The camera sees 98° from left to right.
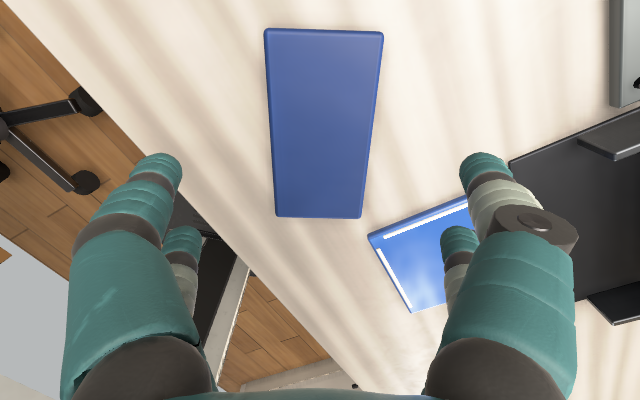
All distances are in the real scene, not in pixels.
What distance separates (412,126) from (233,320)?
2.208 ft

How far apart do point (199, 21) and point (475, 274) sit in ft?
0.704

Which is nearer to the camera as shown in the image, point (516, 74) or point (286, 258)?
point (516, 74)

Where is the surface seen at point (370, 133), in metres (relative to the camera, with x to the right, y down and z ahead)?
(0.039, -0.051, 0.216)

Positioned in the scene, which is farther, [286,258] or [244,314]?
[244,314]

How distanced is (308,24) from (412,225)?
0.598ft

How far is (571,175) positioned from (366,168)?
0.575 ft

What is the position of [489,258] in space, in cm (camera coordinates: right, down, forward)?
(3.8, 1.3, 6.2)

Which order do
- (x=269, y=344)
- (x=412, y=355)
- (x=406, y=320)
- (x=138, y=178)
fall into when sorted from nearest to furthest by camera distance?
(x=138, y=178), (x=406, y=320), (x=412, y=355), (x=269, y=344)

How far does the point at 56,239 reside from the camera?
4.140 feet

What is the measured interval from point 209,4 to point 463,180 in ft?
0.613

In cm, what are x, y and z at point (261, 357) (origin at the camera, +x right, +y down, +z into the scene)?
(-36.6, 98.5, 175.6)

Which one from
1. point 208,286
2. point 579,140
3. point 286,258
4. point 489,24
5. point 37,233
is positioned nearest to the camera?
point 489,24

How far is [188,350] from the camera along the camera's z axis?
4.6cm

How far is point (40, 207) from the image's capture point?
3.845 feet

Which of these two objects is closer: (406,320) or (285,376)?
(406,320)

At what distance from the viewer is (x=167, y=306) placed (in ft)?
0.167

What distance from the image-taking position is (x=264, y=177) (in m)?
0.245

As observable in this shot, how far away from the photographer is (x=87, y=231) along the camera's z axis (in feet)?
0.221

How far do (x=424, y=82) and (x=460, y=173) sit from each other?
0.385ft

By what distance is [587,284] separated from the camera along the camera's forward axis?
308 mm

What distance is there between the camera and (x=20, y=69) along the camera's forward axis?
0.896m

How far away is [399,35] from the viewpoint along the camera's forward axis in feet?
0.619
